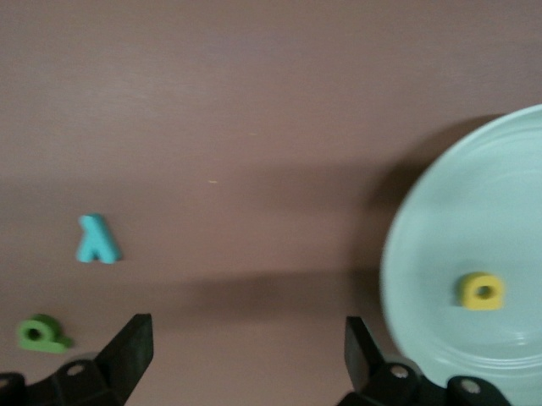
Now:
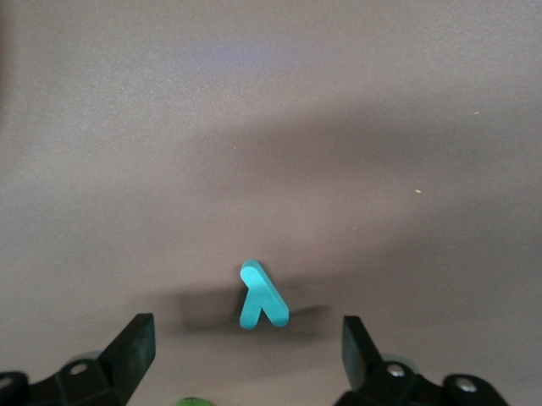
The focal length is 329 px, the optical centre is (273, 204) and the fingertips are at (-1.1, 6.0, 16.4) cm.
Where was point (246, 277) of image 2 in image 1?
[85, 224]
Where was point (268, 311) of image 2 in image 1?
[101, 252]
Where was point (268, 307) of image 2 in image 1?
[101, 249]
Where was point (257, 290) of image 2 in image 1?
[93, 235]
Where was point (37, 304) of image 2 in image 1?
out of view
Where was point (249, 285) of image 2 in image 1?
[87, 230]
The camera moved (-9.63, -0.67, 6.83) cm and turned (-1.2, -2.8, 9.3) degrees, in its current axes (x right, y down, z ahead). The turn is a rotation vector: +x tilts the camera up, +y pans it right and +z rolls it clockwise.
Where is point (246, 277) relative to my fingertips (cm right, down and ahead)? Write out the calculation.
Same point in image 1: (85, 224)
Lens distortion: small
Without the rotation = (85, 224) rotated by (1.2, 2.8, -9.3) degrees = (111, 245)
Disparity in x = 111 - 246 = -135 px
Pixels from centre = 111 - 273 = -162 px
Depth = (focal length * move right - pixels from centre * move ahead) / disparity = (329 * (-9.63) - (-162) * 6.83) / (-135) = (-3168.27 - (-1106.46)) / (-135) = -2061.81 / (-135) = 15.3 cm
Right of the camera = (x - centre x) * depth / focal length = (246 - 273) * 15.3 / 329 = -1.3 cm
Down from the camera = (y - centre y) * depth / focal length = (277 - 204) * 15.3 / 329 = 3.4 cm
Offset = (right, down, depth) - fingertips = (-1.3, 3.4, 15.3) - (-1.1, 6.0, 16.4) = (-0.2, -2.6, -1.1) cm
Between the fingers? no
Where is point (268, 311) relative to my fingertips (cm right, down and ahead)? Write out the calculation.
Same point in image 1: (101, 252)
Lens distortion: small
Without the rotation = (101, 252) rotated by (1.2, 2.8, -9.3) degrees = (131, 269)
Disparity in x = 131 - 268 = -137 px
Pixels from centre = 131 - 273 = -142 px
Depth = (focal length * move right - pixels from centre * move ahead) / disparity = (329 * (-9.63) - (-142) * 6.83) / (-137) = (-3168.27 - (-969.86)) / (-137) = -2198.41 / (-137) = 16.0 cm
Right of the camera = (x - centre x) * depth / focal length = (268 - 273) * 16.0 / 329 = -0.2 cm
Down from the camera = (y - centre y) * depth / focal length = (311 - 204) * 16.0 / 329 = 5.2 cm
Offset = (right, down, depth) - fingertips = (-0.2, 5.2, 16.0) - (-1.1, 6.0, 16.4) = (0.9, -0.8, -0.4) cm
Between the fingers? yes
